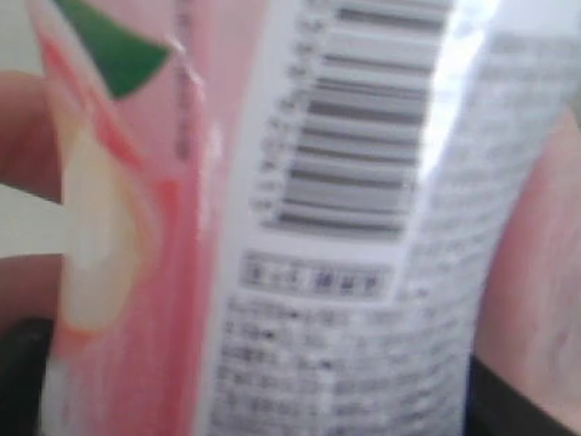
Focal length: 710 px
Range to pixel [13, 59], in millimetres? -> 224 millimetres
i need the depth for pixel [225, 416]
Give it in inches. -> 2.8 inches
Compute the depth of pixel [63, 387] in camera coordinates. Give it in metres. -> 0.079 metres
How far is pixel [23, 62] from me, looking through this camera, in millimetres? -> 225 millimetres
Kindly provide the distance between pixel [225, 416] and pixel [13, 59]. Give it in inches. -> 7.4 inches
